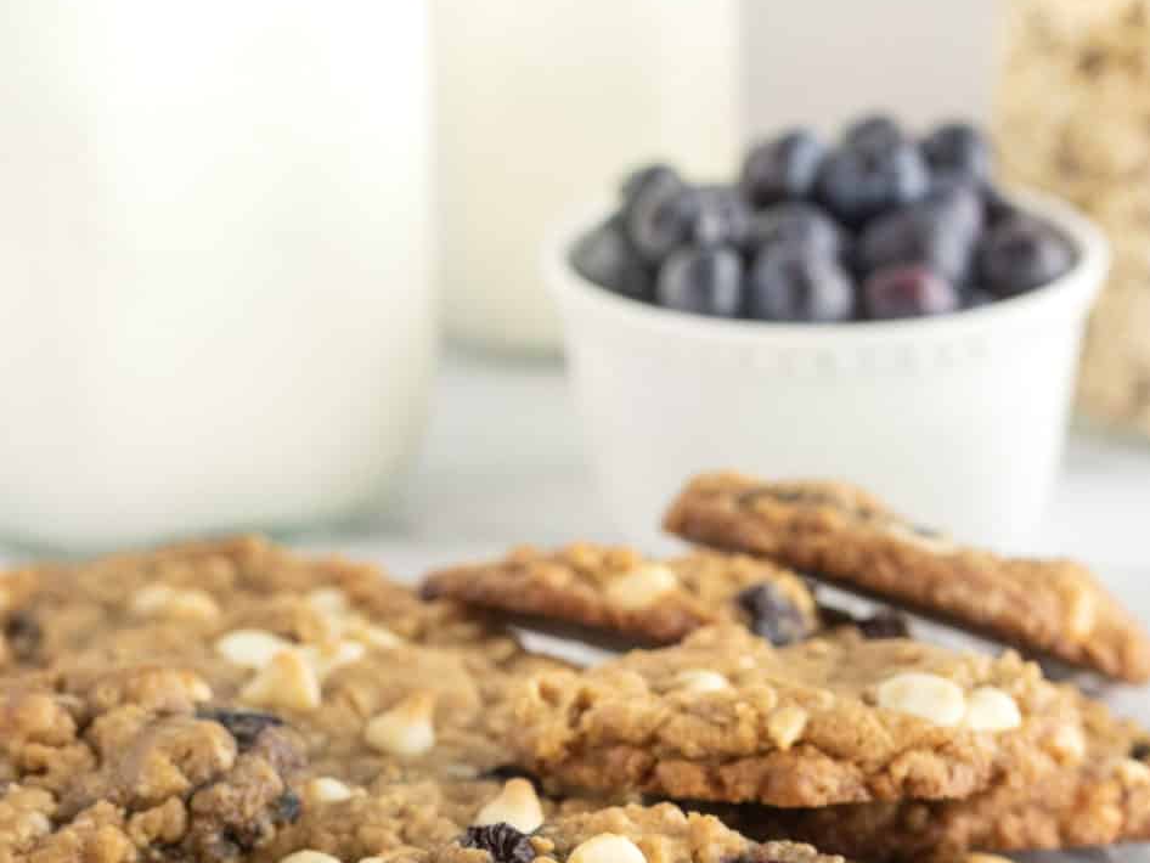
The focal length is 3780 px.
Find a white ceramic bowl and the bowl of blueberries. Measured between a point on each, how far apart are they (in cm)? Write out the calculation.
White ceramic bowl: at (836, 398), depth ≈ 59.0 cm
Bowl of blueberries: at (832, 325), depth ≈ 58.9 cm
Offset in the image plane ≈ 1.1 cm
Depth offset = 59.0 - 58.9 = 0.1 cm
Distance = √(offset in the image plane² + depth offset²) = √(1.1² + 0.1²) = 1.1 cm
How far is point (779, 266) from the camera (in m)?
0.589
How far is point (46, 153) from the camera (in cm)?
57.2
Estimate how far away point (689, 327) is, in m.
0.589
